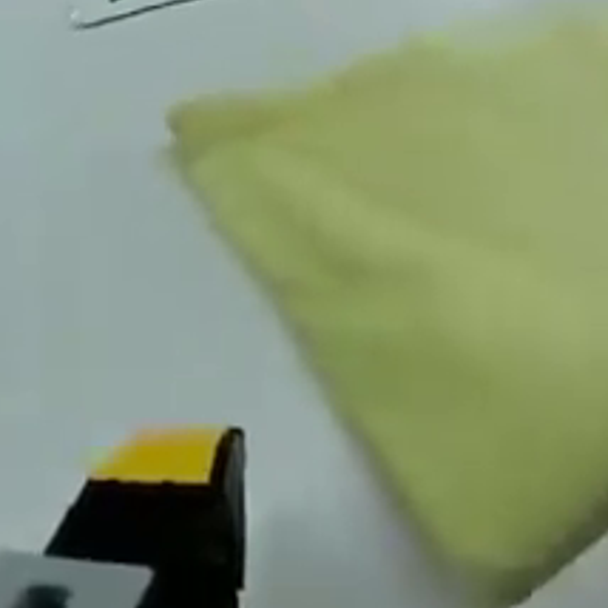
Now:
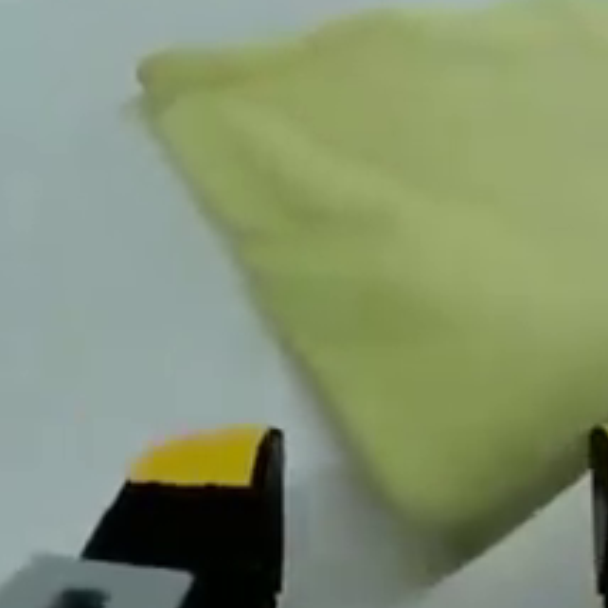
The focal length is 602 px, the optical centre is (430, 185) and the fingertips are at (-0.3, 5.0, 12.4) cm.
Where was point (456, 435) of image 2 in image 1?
[504, 482]
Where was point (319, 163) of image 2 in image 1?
[356, 210]
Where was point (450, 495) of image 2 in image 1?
[498, 541]
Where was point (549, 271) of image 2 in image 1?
[590, 310]
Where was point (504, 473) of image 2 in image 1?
[551, 515]
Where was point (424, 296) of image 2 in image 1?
[468, 346]
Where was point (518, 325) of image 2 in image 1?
[561, 368]
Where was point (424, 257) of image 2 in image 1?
[463, 301]
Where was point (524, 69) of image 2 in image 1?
[554, 99]
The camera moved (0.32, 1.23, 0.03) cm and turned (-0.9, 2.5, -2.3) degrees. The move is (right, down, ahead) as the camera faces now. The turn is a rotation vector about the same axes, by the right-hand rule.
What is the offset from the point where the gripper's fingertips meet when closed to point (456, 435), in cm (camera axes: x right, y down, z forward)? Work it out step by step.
Match in image 1: (504, 482)
Lens distortion: too large to triangulate
Depth ≈ 14.5 cm
Right of the camera ≈ 0.7 cm
Down from the camera ≈ 6.4 cm
From the fingertips = (right, down, depth) - fingertips = (0.7, 6.4, 14.5) - (-0.3, 5.0, 12.4) = (1.0, 1.4, 2.1) cm
Would the fingertips close on that exact spot? no
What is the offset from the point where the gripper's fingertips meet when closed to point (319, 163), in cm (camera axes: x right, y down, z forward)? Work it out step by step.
Match in image 1: (356, 210)
Lens distortion: small
Without the rotation = (356, 210) rotated by (0.9, -2.5, 2.3) degrees = (328, 197)
Shift in y = 197 - 163 = 34 px
Pixels from centre = 197 - 185 = 12 px
Depth = (focal length * move down - pixels from centre * move ahead) / shift = (602 * 1.23 - 12 * 0.03) / 34 = (740.46 - 0.36) / 34 = 740.1 / 34 = 21.8 cm
Right of the camera = (x - centre x) * depth / focal length = (319 - 430) * 21.8 / 602 = -4.0 cm
Down from the camera = (y - centre y) * depth / focal length = (163 - 185) * 21.8 / 602 = -0.8 cm
From the fingertips = (right, down, depth) - fingertips = (-4.0, -0.8, 21.8) - (-0.3, 5.0, 12.4) = (-3.7, -5.8, 9.4) cm
Would the fingertips close on that exact spot? no
